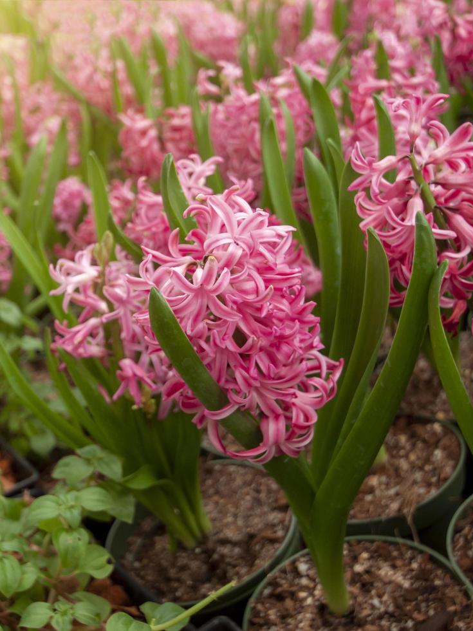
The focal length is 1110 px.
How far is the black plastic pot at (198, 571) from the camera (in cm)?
61.6
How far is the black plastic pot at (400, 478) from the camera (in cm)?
63.9
